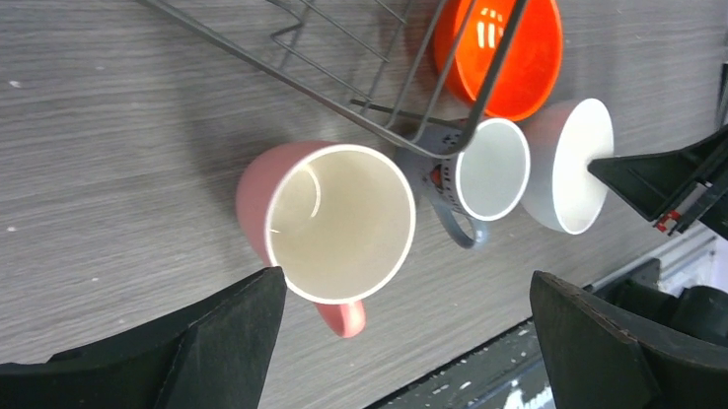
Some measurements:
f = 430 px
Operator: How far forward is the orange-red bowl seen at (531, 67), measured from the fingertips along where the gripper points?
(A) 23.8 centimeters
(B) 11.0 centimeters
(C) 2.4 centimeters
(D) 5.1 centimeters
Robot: (A)
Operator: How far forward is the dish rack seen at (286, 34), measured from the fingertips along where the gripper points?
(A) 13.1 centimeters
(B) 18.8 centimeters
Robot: (B)
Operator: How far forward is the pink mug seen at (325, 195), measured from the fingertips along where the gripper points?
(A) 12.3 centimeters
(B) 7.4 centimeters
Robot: (A)
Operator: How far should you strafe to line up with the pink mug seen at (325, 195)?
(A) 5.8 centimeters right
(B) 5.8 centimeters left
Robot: (B)
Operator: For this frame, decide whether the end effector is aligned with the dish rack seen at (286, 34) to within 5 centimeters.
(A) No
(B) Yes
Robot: (A)
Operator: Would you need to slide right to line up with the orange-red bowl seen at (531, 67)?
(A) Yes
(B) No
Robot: (A)
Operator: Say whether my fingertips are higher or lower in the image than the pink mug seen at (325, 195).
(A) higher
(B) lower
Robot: (B)
